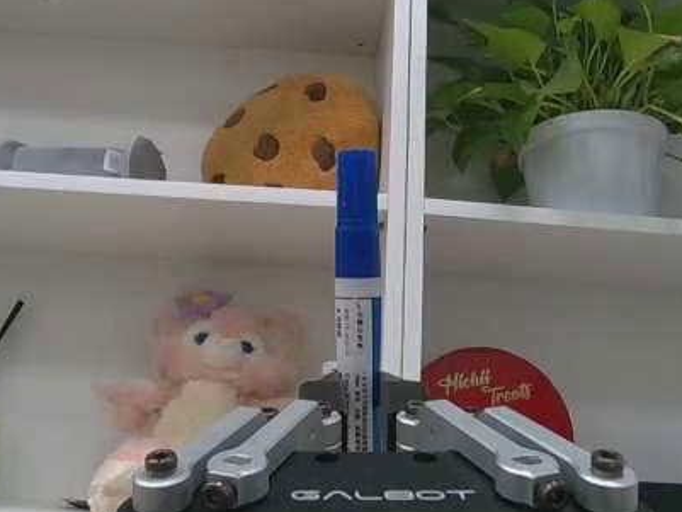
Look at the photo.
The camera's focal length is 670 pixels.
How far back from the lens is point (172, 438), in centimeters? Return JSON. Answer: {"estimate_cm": 68.0}
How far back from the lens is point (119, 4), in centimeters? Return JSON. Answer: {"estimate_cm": 85.8}
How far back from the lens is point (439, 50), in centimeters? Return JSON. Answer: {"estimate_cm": 86.2}
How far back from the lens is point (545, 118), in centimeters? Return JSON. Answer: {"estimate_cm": 73.2}
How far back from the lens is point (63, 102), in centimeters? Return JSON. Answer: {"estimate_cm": 90.5}
